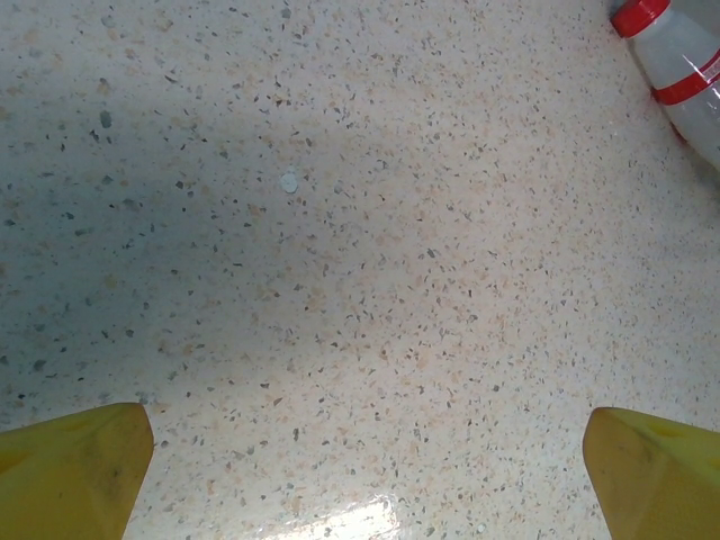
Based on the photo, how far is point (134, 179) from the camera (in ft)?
0.464

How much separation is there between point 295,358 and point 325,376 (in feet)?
0.047

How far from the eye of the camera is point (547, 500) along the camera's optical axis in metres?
0.220

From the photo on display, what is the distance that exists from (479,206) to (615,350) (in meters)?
0.134

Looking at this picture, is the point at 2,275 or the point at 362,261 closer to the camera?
the point at 2,275

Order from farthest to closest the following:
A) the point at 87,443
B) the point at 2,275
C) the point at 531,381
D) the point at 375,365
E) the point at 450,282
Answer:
the point at 531,381
the point at 450,282
the point at 375,365
the point at 2,275
the point at 87,443

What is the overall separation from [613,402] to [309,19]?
10.37 inches

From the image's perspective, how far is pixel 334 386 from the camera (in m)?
0.169

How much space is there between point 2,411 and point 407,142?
0.175 metres

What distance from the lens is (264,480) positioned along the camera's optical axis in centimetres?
15.1

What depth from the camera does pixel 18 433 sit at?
0.076 metres

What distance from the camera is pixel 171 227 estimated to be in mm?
145

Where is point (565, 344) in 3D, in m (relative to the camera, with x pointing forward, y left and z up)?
(0.241, -0.114, -0.042)

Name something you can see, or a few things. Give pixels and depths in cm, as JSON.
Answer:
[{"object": "red-banded bottle", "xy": [681, 56], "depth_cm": 30.7}]

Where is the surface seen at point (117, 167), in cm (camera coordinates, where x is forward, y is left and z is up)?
(13.9, 7.8, 3.3)

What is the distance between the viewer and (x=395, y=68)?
0.203m

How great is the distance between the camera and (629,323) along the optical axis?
0.908 ft

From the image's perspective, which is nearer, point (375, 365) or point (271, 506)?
point (271, 506)
